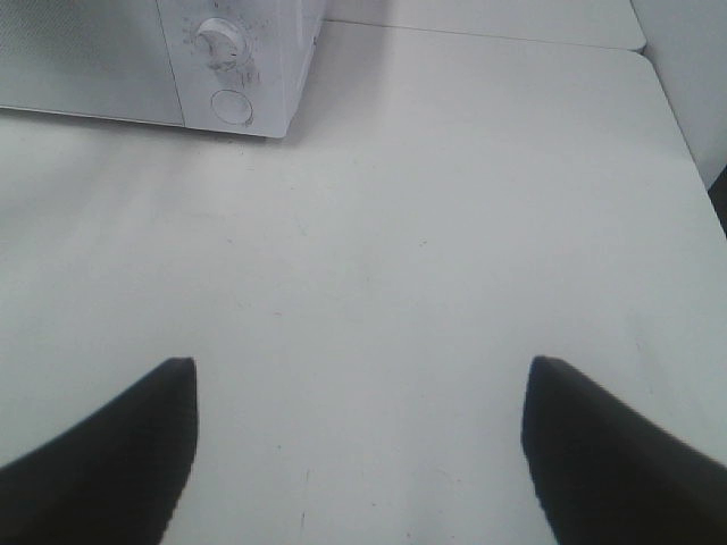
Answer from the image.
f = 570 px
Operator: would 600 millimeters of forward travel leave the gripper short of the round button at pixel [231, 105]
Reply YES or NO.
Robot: NO
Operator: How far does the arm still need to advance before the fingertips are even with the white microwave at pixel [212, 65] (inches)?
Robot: approx. 14.5 inches
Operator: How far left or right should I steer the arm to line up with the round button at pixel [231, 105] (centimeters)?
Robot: 10.6 centimeters to the left
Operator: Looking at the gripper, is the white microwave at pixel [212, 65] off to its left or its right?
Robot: left
